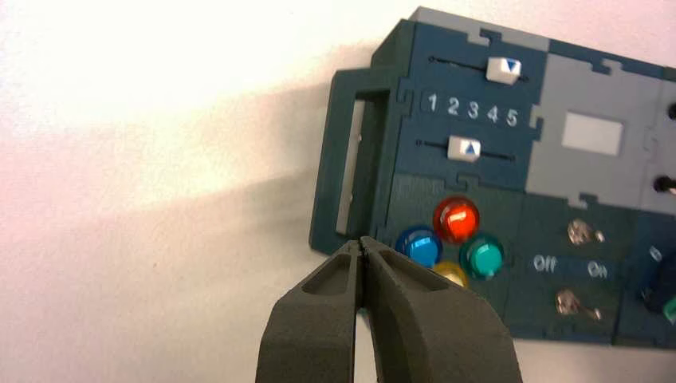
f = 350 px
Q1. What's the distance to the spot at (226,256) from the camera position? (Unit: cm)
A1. 29.6 cm, roughly.

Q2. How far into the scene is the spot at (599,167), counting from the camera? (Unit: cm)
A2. I'd estimate 25.4 cm.

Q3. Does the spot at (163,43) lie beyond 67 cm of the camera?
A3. No

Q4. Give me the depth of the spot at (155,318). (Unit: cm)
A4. About 28.9 cm from the camera.

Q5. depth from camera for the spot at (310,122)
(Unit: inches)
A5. Somewhere near 11.8 in.

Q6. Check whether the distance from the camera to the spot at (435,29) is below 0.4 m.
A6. Yes

